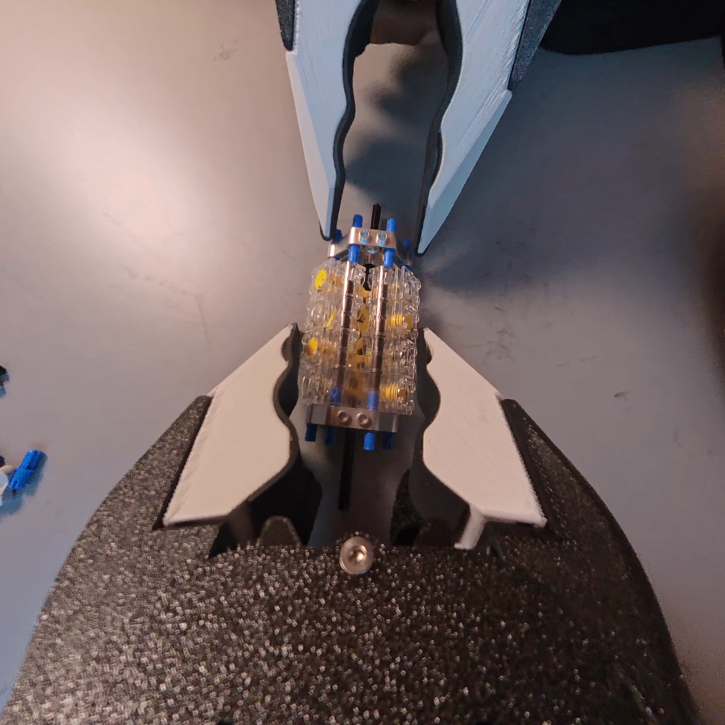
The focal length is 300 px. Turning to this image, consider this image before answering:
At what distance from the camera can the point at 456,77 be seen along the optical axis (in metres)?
0.112

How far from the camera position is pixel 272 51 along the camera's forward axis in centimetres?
18.2

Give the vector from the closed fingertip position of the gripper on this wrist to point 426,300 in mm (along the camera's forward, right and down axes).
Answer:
(8, 34, -18)

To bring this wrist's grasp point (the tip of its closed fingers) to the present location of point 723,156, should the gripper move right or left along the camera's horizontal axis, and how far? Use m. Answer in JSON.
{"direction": "right", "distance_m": 0.220}

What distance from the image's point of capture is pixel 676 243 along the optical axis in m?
0.174

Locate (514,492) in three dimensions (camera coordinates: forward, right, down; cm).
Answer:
(6.7, 3.3, 2.8)

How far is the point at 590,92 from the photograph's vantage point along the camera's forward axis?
18.9cm

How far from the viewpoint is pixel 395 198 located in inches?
6.68

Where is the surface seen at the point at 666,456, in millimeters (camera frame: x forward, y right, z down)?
(152, 152, 47)

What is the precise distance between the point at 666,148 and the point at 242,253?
25.8 cm

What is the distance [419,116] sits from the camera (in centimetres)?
18.0

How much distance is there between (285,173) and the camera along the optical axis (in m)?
0.169

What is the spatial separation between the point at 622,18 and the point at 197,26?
255mm

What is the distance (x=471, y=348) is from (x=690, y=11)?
257 millimetres

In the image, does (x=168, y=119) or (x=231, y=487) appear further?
(x=168, y=119)

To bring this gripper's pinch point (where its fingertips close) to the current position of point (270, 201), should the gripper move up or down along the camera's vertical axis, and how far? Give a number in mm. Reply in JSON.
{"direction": "up", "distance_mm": 73}

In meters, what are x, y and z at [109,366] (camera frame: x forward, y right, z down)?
(0.145, -0.121, 0.002)

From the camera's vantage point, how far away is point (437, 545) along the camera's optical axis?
2.24 inches

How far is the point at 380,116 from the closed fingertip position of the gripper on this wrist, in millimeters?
132

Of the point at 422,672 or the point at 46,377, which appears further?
the point at 46,377

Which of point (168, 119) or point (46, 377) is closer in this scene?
point (46, 377)

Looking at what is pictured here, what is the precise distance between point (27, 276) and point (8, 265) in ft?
0.036

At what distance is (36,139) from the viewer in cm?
16.3

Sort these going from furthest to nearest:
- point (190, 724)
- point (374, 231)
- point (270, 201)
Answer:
point (270, 201) > point (374, 231) > point (190, 724)

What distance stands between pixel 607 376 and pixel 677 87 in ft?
0.650

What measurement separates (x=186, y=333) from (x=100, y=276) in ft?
0.174

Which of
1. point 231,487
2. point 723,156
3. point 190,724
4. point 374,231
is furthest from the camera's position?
point 723,156
